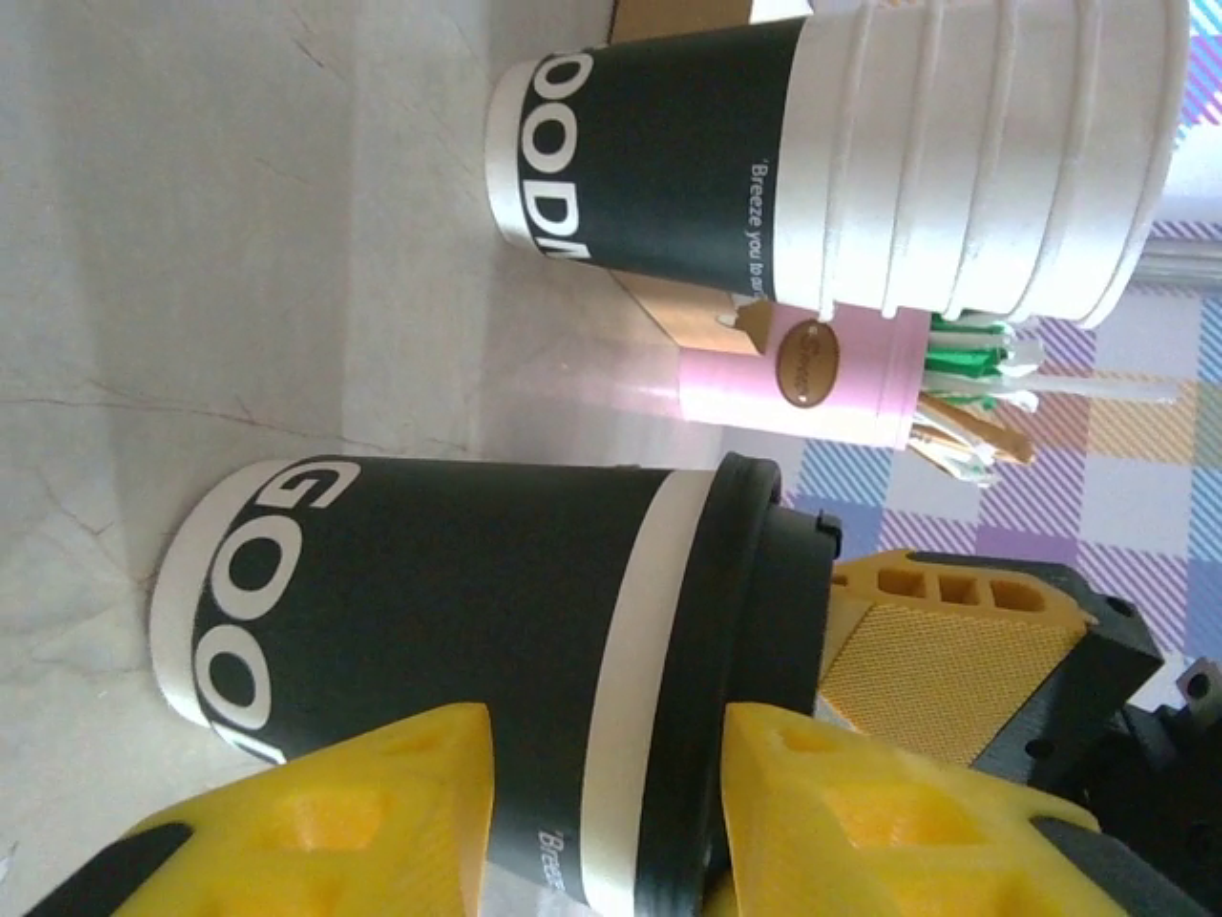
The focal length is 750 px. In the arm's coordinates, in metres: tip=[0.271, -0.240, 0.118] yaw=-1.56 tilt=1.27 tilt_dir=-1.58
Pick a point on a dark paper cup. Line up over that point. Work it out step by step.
Dark paper cup: pixel (340, 597)
Going straight down, the gripper lands at: (10, 599)
Gap right in the image: about 0.022 m
Gap up in the image: about -0.005 m
Image right, in the arm's axes = (cos(yaw), sin(yaw)) = (cos(-1.56), sin(-1.56)) = (0.011, -1.000)
Image up, in the arm's axes = (-sin(yaw), cos(yaw)) = (1.000, 0.011)
Move = gap right * image right + gap up * image up = 0.022 * (0.011, -1.000) + (-0.005) * (1.000, 0.011) = (-0.005, -0.022) m
Goal = tip + move = (0.271, -0.240) + (-0.005, -0.022) = (0.266, -0.262) m
Length of the move = sqrt((-0.005)^2 + (-0.022)^2) = 0.023 m
Already lined up (within 0.02 m)? 0.023 >= 0.02, so no
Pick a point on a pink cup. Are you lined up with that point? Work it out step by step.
Pink cup: pixel (837, 381)
Going straight down, the gripper lands at: (10, 599)
Gap right in the image: about 0.420 m
Gap up in the image: about -0.106 m, ignoring height (the point only appears above the landing spot because of the viewpoint)
Image right, in the arm's axes = (cos(yaw), sin(yaw)) = (cos(-1.56), sin(-1.56)) = (0.011, -1.000)
Image up, in the arm's axes = (-sin(yaw), cos(yaw)) = (1.000, 0.011)
Move = gap right * image right + gap up * image up = 0.420 * (0.011, -1.000) + (-0.106) * (1.000, 0.011) = (-0.101, -0.421) m
Goal = tip + move = (0.271, -0.240) + (-0.101, -0.421) = (0.170, -0.661) m
Length of the move = sqrt((-0.101)^2 + (-0.421)^2) = 0.433 m
Lined up (within 0.02 m)? 0.433 >= 0.02, so no
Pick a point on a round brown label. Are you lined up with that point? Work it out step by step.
Round brown label: pixel (808, 358)
Going straight down, the gripper lands at: (10, 599)
Gap right in the image: about 0.424 m
Gap up in the image: about -0.093 m, ignoring height (the point only appears above the landing spot because of the viewpoint)
Image right, in the arm's axes = (cos(yaw), sin(yaw)) = (cos(-1.56), sin(-1.56)) = (0.011, -1.000)
Image up, in the arm's axes = (-sin(yaw), cos(yaw)) = (1.000, 0.011)
Move = gap right * image right + gap up * image up = 0.424 * (0.011, -1.000) + (-0.093) * (1.000, 0.011) = (-0.088, -0.425) m
Goal = tip + move = (0.271, -0.240) + (-0.088, -0.425) = (0.183, -0.665) m
Length of the move = sqrt((-0.088)^2 + (-0.425)^2) = 0.434 m
Lined up (within 0.02 m)? 0.434 >= 0.02, so no
